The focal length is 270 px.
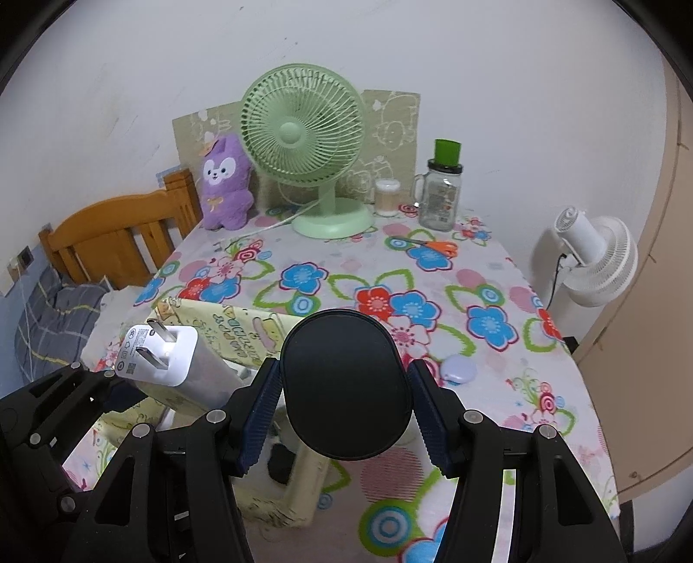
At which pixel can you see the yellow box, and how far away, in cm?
[243,342], 24.3 cm

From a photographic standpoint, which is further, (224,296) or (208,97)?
(208,97)

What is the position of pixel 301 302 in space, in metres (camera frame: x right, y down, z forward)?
(-0.060, 0.007, 0.374)

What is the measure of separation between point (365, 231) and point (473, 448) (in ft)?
1.620

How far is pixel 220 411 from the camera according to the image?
0.250 feet

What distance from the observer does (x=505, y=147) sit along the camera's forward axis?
505 millimetres

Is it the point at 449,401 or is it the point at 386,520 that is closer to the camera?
the point at 449,401

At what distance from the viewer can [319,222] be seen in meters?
0.514

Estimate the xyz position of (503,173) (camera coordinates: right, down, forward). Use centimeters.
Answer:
(41.9, -32.4, 55.3)

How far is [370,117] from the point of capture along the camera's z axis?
0.495 m

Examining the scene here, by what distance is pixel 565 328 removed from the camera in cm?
97.0

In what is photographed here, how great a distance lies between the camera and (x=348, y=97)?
0.996 feet

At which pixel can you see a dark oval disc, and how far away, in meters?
[345,383], 0.113 meters

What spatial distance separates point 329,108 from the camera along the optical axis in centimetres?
31.1

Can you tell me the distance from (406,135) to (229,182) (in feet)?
1.341

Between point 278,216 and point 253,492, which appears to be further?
point 278,216

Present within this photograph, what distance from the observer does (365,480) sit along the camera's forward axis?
19.8 cm

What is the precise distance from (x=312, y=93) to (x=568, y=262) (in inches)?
28.76

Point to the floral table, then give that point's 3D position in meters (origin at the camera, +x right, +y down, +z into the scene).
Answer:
(433, 277), at (0.142, -0.030, 0.407)

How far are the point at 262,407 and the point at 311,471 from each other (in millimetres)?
84
